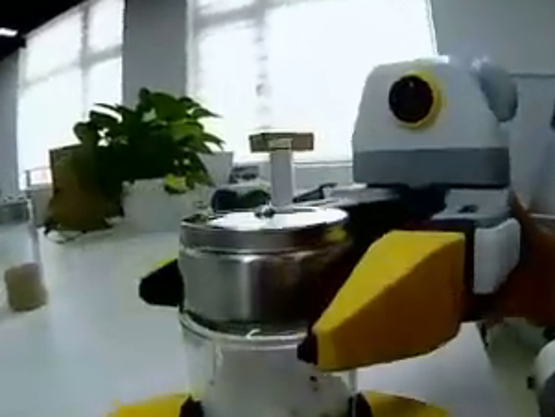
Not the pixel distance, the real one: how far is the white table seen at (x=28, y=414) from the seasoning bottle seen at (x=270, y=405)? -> Close to 19.4 centimetres.
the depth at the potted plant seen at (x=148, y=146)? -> It's about 89.6 centimetres away.
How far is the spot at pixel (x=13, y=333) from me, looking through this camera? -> About 29.8 centimetres.
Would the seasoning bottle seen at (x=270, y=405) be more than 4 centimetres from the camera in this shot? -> yes
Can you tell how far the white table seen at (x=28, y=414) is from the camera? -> Somewhere near 17.6 centimetres.
